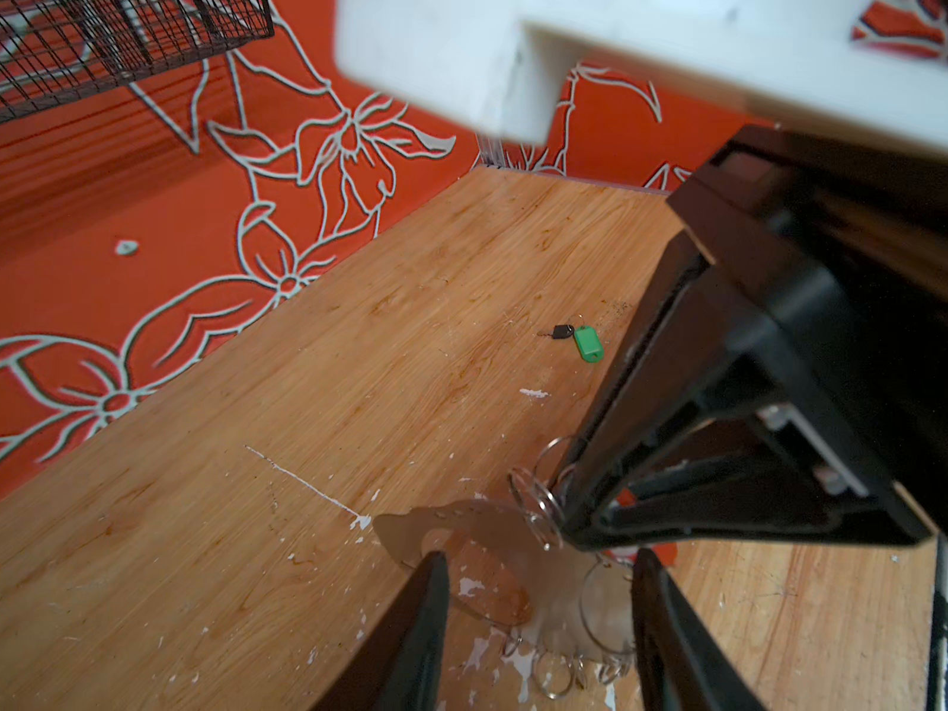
(1) What's the spacing between the jaw tips and the green-tagged key (cm)?
Solution: 32.2 cm
